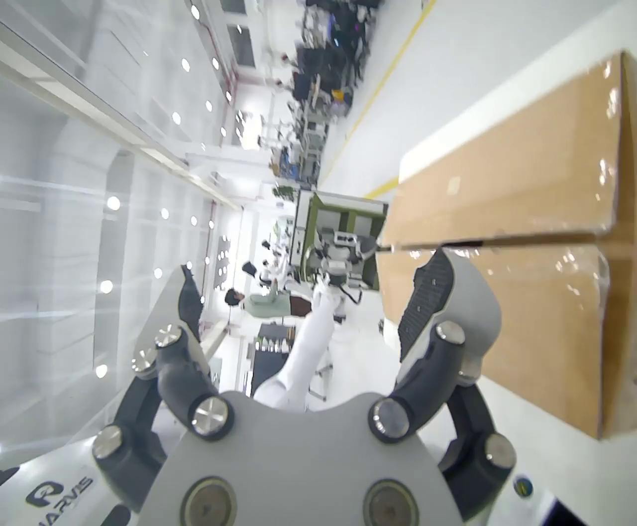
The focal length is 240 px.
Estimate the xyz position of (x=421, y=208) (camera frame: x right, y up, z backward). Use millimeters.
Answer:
(160, 63, -329)

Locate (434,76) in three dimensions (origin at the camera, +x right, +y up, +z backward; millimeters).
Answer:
(953, 1332, -1680)

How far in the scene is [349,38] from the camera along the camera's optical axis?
3.49 meters

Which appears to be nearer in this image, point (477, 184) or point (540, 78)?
point (477, 184)

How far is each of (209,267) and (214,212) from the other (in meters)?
1.69

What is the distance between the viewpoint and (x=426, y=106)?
5.777ft

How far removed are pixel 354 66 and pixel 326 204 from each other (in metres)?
3.27

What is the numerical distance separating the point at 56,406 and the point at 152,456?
5749 mm

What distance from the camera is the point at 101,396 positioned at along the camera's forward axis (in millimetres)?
4225

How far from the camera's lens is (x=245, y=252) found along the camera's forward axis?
7187mm

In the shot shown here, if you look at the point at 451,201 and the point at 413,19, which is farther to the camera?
the point at 413,19

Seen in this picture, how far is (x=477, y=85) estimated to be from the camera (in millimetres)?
1241

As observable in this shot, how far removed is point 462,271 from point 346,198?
209.6 centimetres

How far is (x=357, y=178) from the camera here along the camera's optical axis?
129.49 inches

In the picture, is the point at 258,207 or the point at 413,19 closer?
the point at 413,19

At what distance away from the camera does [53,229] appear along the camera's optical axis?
3.31 meters

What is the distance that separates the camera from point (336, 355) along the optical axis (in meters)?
3.33

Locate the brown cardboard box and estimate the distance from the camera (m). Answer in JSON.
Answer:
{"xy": [497, 198], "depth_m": 0.206}
